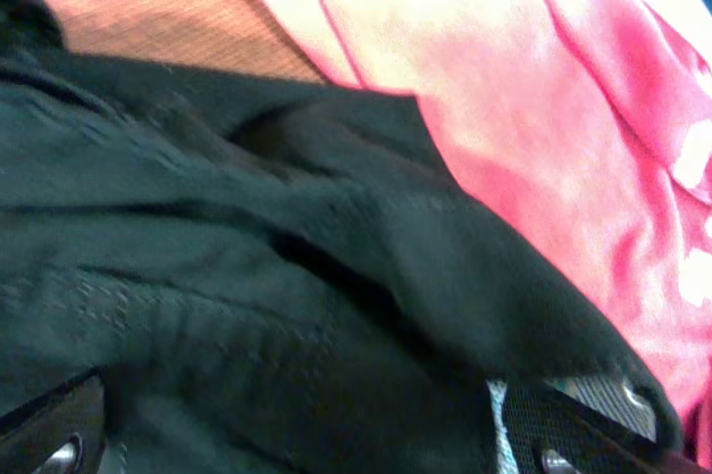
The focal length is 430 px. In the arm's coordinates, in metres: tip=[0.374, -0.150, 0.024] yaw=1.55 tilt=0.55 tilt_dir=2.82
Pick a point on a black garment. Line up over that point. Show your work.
Black garment: pixel (205, 232)
Spot straight below the gripper: (303, 378)
Gap right in the image ≈ -0.026 m
Gap up in the image ≈ 0.037 m
Image right, in the arm's axes = (cos(yaw), sin(yaw)) = (cos(1.55), sin(1.55)) = (0.021, 1.000)
Image up, in the arm's axes = (-sin(yaw), cos(yaw)) = (-1.000, 0.021)
Move = gap right * image right + gap up * image up = -0.026 * (0.021, 1.000) + 0.037 * (-1.000, 0.021) = (-0.038, -0.025) m
New position = tip + move = (0.374, -0.150) + (-0.038, -0.025) = (0.336, -0.175) m
Length of the move = sqrt((-0.038)^2 + (-0.025)^2) = 0.045 m
Lined up before the move (within 0.02 m)? 0.045 >= 0.02, so no
